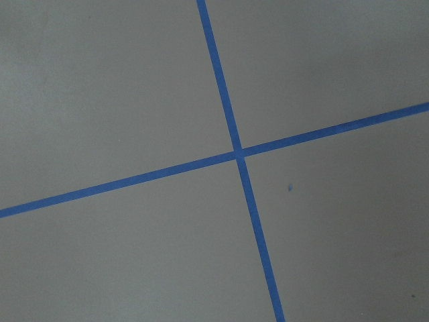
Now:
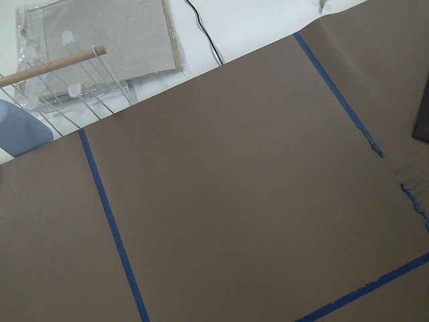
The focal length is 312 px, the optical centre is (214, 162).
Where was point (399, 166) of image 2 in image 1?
out of view
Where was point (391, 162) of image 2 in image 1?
out of view
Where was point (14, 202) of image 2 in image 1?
out of view
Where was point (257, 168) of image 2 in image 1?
out of view
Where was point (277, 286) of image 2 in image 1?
[375, 74]
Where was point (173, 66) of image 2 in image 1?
out of view
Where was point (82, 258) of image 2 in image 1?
[152, 9]
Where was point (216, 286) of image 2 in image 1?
[305, 64]
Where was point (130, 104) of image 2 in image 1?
out of view
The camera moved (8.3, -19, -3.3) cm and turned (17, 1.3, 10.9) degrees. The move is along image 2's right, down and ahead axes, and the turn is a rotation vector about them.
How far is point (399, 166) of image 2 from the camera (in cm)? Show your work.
Same point in image 1: out of view, so can't triangulate
Depth: about 45.6 cm
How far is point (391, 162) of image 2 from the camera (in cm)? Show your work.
Same point in image 1: out of view, so can't triangulate
Depth: about 45.8 cm
